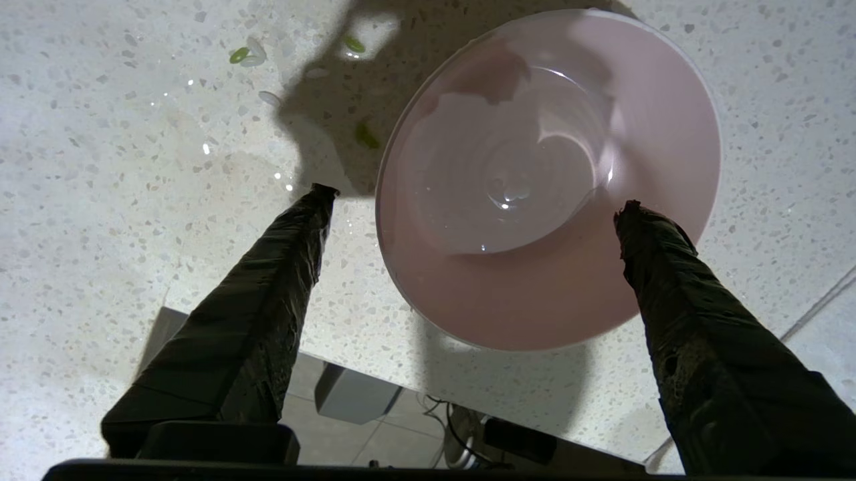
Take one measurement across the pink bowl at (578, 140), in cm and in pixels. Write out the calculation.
Physical size ~ 12.0 cm
Edges: (427, 319), (665, 39)
Apparent size = sqrt((665 - 427)**2 + (319 - 39)**2) = 367 px
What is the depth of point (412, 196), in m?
0.185
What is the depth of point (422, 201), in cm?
18.7
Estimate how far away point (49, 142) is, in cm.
16.9
